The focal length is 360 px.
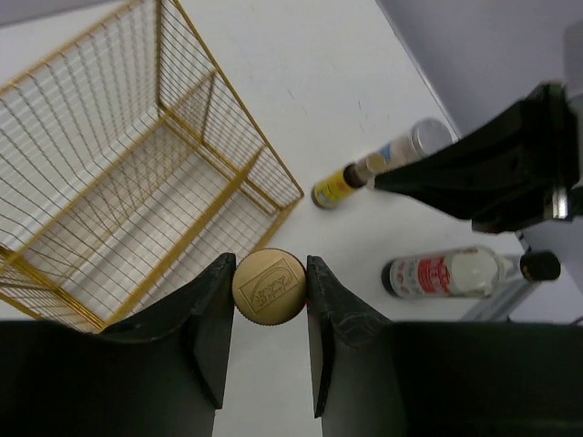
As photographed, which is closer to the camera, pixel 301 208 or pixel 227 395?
pixel 227 395

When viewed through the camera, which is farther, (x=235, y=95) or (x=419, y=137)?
(x=419, y=137)

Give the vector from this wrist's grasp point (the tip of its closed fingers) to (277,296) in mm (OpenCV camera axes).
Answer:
(3, 11, -18)

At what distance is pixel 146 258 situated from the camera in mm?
463

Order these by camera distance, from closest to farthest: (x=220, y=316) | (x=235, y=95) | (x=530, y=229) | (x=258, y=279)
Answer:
(x=220, y=316)
(x=258, y=279)
(x=235, y=95)
(x=530, y=229)

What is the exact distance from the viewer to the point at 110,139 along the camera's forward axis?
18.76 inches

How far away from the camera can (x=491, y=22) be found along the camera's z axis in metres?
0.60

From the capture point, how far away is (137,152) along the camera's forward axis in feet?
1.59

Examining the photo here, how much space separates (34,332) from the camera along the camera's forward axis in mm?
36

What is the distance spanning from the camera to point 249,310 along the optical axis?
5.20 inches

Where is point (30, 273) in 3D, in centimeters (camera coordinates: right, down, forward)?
(-28.1, 5.7, 39.2)

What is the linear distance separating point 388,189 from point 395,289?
29.3cm

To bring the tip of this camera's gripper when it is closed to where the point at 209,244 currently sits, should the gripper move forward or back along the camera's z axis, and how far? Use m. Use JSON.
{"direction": "forward", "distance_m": 0.344}

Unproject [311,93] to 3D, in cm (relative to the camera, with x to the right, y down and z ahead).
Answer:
(4.6, -21.6, 60.0)

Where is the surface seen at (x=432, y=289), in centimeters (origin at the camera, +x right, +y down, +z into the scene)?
(19.5, 8.9, 47.0)

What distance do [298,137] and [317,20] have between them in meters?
0.23

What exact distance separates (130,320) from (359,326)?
0.167 ft

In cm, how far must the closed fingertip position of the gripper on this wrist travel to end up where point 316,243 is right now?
40.3

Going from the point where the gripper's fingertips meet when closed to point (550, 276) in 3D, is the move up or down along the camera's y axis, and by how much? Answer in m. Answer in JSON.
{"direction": "down", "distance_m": 0.037}

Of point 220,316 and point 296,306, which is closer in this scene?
point 220,316

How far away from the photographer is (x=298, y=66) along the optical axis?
601mm

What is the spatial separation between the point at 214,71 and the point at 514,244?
0.65 meters

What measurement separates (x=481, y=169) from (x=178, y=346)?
22.3cm

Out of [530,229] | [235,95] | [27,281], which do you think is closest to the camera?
[235,95]

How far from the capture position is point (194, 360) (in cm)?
8.2

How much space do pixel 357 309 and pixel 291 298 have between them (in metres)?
0.05

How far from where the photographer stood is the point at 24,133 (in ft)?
1.47
